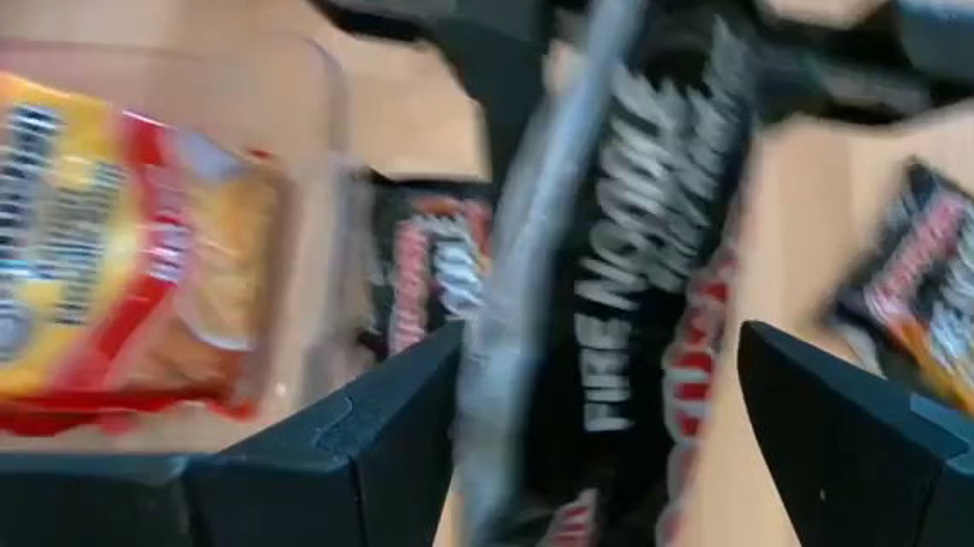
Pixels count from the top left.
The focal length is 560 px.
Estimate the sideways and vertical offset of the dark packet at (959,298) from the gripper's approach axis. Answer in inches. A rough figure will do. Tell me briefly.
Shift 8 in right and 3 in down.
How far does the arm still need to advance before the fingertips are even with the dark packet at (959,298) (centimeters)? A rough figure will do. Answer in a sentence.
The dark packet at (959,298) lies ahead of the gripper tips, along the gripper axis, by 18 cm.
